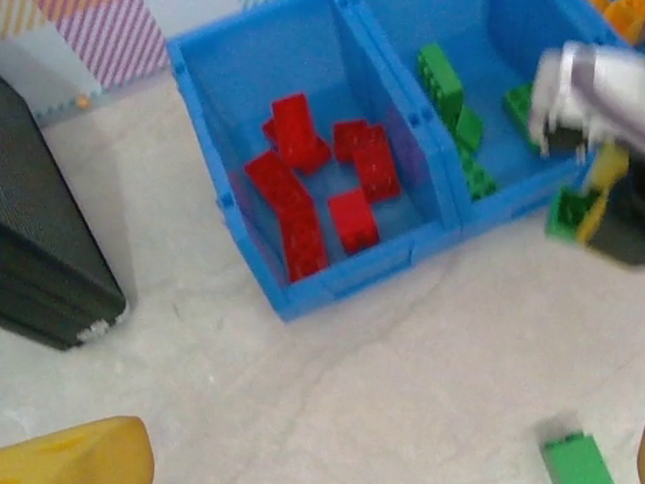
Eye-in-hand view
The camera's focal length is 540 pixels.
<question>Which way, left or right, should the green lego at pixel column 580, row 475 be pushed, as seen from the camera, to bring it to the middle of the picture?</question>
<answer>Left</answer>
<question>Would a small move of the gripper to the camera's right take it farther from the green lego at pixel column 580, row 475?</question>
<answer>No</answer>
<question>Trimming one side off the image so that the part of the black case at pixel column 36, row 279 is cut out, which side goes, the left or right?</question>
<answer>Left</answer>
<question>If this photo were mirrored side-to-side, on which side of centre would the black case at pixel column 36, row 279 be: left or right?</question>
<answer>Right</answer>
